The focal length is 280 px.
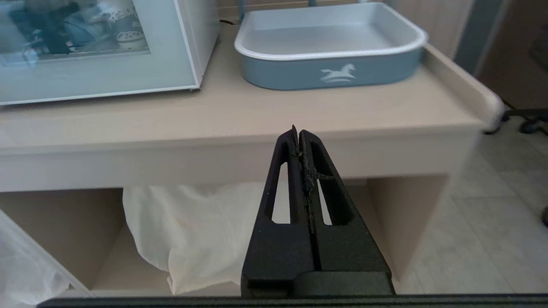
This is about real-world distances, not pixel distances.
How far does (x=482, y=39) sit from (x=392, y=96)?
73.93 inches

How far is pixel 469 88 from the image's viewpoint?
0.39 meters

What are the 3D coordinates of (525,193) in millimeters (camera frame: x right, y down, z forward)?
(1164, 182, 1277)

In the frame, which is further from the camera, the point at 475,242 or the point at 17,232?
the point at 475,242

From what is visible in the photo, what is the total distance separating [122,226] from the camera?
86.5 cm

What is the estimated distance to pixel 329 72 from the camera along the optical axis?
1.468 ft

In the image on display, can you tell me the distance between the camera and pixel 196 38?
0.46m

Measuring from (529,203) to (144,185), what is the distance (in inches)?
62.30

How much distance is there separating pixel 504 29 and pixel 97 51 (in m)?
2.21

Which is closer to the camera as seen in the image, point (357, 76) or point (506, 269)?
point (357, 76)

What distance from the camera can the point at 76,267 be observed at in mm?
686

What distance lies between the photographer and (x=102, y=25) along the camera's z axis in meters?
0.40

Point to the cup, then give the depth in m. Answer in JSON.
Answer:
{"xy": [127, 37], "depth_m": 0.416}

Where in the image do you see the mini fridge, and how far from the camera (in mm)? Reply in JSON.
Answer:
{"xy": [204, 39], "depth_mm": 521}

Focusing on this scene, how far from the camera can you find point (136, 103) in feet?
1.54

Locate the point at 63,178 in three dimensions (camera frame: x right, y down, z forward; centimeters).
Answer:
(-33.8, 3.9, 44.0)

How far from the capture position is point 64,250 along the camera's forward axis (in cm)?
65.3

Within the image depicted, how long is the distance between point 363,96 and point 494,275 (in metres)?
1.07

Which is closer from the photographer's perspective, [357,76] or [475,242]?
[357,76]
